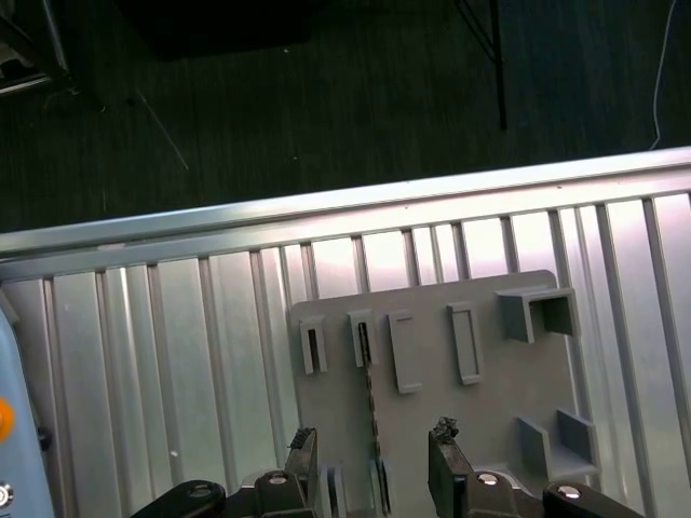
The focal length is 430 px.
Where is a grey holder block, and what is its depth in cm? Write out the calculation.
Pixel: (565, 455)
Edge pixels: (519, 450), (595, 440)
Size in pixels = sqrt((595 - 519)^2 + (450 - 440)^2) = 77 px
Actual size: about 5.3 cm
Distance = focal length * actual size / size in pixels = 430 * 5.3 / 77 = 29.6 cm
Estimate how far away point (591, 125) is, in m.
1.221
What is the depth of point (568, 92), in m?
1.229
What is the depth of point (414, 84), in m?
1.205
